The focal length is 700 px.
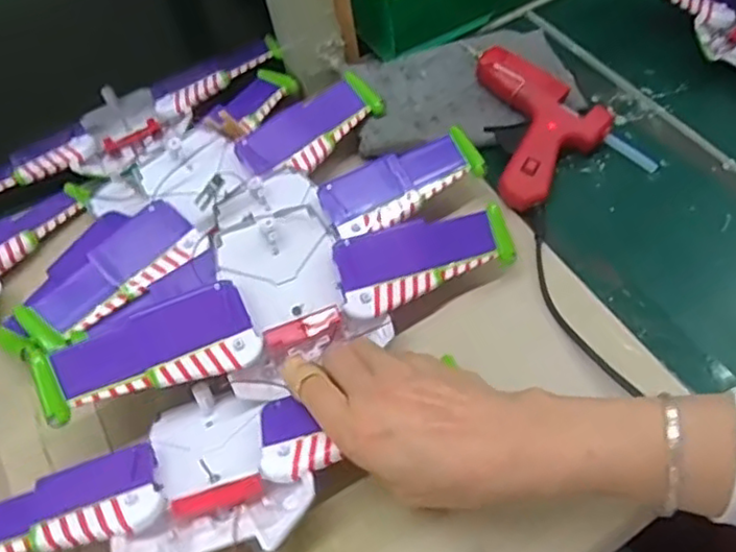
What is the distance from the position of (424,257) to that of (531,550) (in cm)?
18.6

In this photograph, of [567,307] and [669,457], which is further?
[567,307]

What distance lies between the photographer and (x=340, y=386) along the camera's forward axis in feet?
1.28

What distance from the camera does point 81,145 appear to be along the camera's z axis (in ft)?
1.90

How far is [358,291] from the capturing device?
1.445 ft

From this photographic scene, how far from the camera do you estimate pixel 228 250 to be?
1.434 ft

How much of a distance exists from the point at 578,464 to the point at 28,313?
0.34 meters

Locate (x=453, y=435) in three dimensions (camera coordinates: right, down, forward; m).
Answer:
(0.043, 0.079, 0.348)

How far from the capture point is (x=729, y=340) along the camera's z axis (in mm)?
446

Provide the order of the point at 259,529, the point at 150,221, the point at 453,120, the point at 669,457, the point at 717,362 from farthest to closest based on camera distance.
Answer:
the point at 453,120 > the point at 150,221 > the point at 717,362 > the point at 259,529 > the point at 669,457

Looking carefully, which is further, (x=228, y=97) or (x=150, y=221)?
(x=228, y=97)

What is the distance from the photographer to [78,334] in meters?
0.45

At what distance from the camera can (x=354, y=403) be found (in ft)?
1.24

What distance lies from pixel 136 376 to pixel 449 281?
0.653ft

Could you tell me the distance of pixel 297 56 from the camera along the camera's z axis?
1.906 ft

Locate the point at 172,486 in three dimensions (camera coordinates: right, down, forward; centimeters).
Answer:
(-10.6, 11.5, 39.5)

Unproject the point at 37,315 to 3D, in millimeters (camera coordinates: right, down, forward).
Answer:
(-208, 24, 454)

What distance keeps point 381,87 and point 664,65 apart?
24.3 centimetres

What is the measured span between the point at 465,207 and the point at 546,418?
0.734 feet

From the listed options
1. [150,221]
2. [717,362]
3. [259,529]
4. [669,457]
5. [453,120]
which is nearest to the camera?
[669,457]

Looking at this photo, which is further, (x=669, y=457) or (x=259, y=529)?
(x=259, y=529)

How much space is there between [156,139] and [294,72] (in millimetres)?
130

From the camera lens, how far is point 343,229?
0.48 metres
